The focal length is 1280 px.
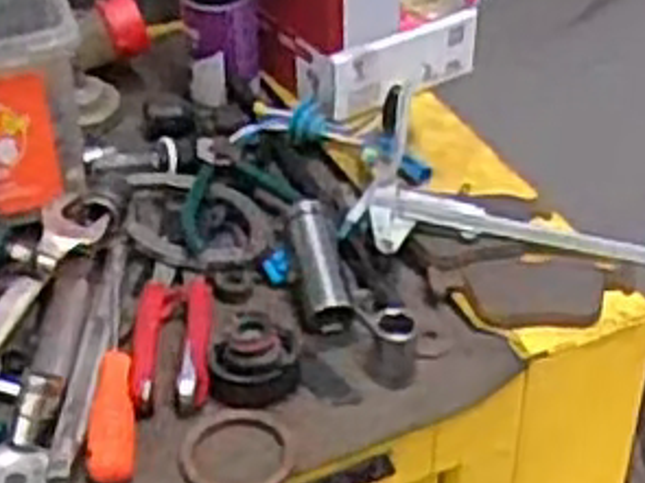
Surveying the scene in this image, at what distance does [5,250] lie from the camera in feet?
2.462

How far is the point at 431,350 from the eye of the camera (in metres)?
0.763

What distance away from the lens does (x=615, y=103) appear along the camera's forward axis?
147.1cm

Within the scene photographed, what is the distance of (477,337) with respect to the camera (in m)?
0.760

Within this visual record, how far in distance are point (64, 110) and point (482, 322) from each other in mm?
295

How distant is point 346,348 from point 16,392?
0.193m

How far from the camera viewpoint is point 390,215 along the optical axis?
31.53 inches

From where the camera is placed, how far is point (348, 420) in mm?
718

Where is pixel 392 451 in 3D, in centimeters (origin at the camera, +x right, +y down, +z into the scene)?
(4.0, 12.0, 72.9)

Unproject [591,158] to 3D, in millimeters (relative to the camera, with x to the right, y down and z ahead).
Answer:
(322, -99, 1538)

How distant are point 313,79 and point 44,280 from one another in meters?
0.265

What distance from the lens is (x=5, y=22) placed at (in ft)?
2.917

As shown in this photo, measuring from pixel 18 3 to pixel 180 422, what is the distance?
1.091ft

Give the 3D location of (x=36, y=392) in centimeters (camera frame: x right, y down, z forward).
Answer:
(-15.6, 8.2, 69.5)

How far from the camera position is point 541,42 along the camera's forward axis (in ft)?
4.443

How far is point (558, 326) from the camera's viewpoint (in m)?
0.752

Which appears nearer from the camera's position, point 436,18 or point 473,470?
point 473,470

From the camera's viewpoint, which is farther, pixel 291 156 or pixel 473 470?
pixel 291 156

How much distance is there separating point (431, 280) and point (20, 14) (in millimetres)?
338

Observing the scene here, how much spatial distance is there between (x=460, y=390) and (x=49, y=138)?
0.305 meters
